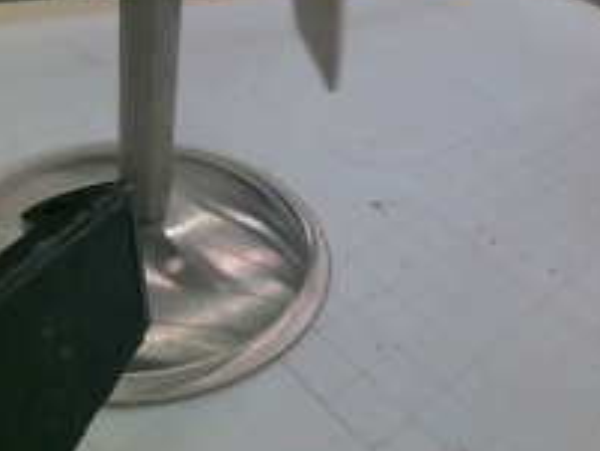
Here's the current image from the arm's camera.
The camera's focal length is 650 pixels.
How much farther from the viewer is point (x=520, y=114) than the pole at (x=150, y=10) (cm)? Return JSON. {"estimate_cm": 22.4}
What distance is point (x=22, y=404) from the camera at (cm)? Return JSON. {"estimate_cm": 6.8}
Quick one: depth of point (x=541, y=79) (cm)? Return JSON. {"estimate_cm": 48.6}
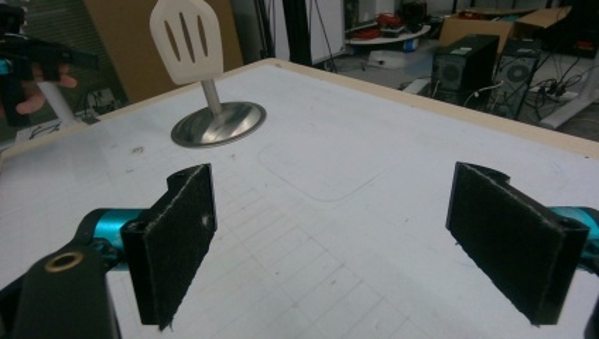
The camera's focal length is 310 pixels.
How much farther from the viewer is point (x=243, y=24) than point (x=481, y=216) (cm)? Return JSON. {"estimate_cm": 217.4}
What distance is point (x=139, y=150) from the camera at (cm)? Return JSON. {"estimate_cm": 43.9}
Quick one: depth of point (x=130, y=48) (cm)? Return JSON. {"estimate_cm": 168.9}
